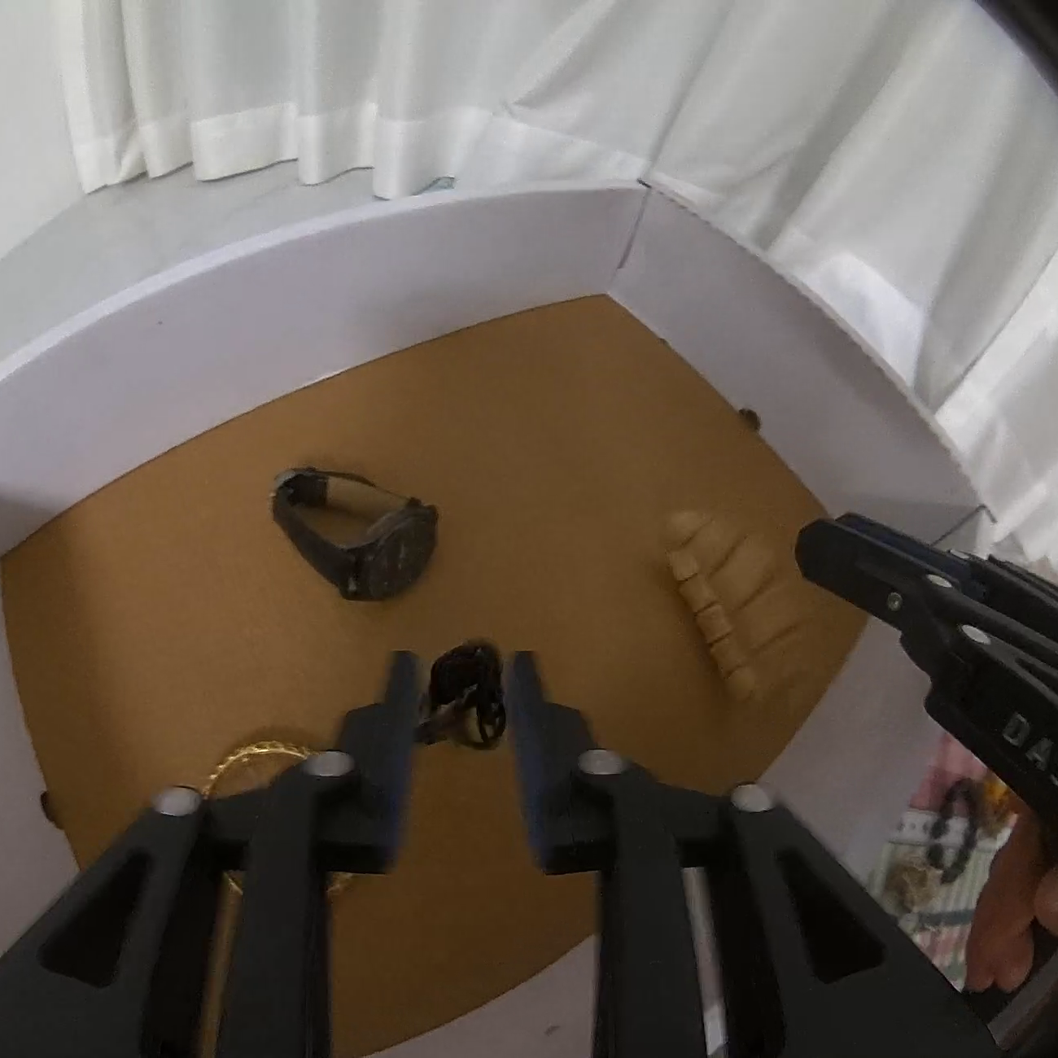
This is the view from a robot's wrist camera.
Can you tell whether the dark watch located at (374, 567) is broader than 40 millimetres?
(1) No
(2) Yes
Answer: 2
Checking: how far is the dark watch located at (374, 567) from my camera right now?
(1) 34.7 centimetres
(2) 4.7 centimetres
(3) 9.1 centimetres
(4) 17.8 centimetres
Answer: 4
